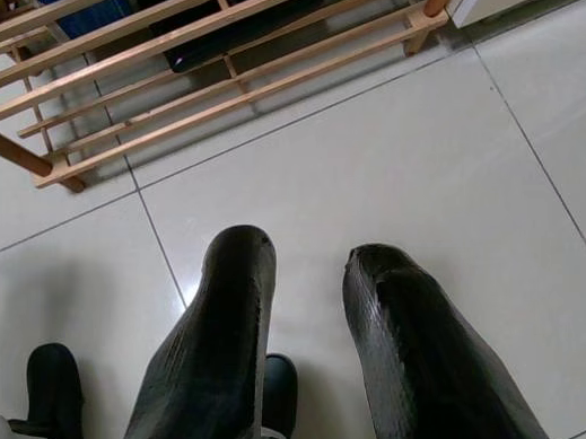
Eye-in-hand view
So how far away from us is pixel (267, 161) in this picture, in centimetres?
70.9
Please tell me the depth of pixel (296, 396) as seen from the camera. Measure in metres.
0.612
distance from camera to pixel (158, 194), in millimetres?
704
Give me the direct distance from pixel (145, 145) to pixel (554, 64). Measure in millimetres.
654
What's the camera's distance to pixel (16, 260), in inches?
27.1
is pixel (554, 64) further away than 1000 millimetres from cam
No
